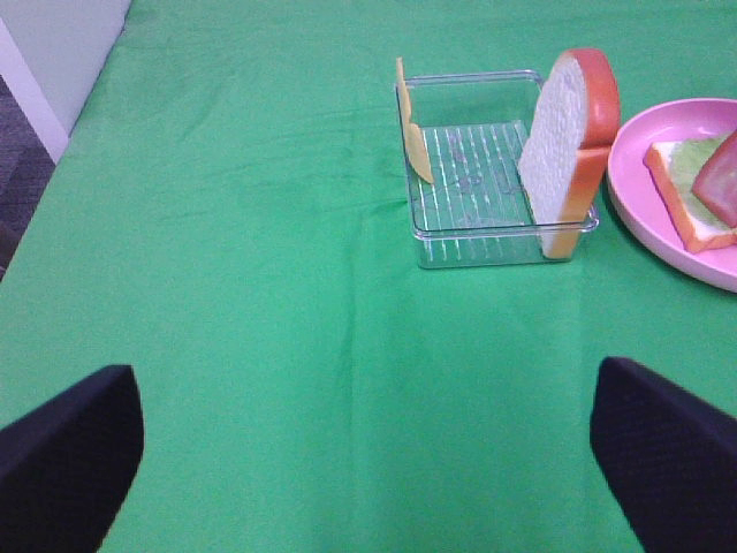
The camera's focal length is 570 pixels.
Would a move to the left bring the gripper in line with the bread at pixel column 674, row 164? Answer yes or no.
No
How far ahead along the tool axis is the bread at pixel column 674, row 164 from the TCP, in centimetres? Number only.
36.3
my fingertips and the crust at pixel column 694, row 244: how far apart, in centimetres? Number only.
40.2
